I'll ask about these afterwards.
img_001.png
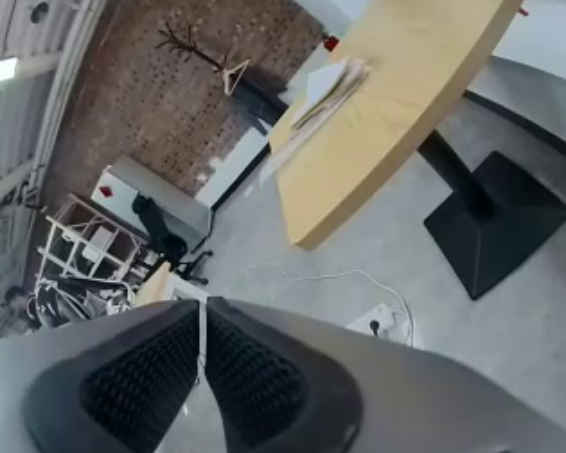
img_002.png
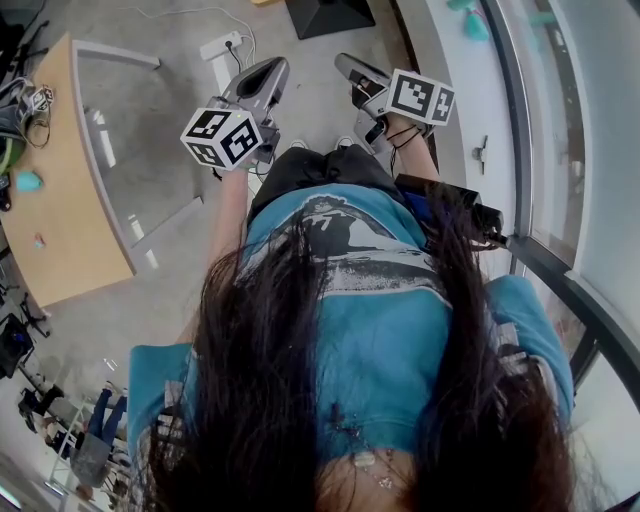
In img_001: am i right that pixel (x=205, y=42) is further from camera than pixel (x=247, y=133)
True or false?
False

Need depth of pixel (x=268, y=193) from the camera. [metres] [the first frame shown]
2.86 m

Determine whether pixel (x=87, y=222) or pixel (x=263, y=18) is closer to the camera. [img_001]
Pixel (x=263, y=18)

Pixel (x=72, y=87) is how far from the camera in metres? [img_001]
2.57 m

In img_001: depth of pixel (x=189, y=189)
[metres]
3.81 m

